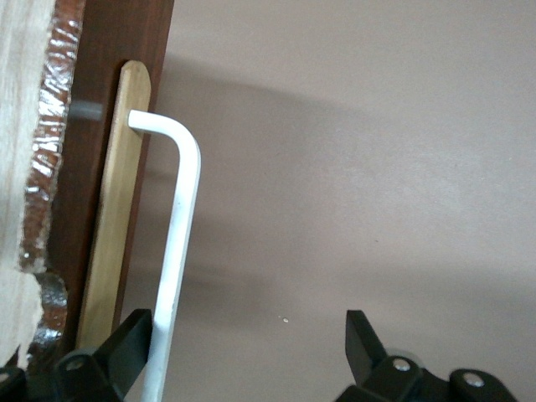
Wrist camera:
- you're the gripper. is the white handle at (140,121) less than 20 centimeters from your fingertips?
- Yes
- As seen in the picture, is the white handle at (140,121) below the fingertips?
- No
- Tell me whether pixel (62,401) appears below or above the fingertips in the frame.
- Below
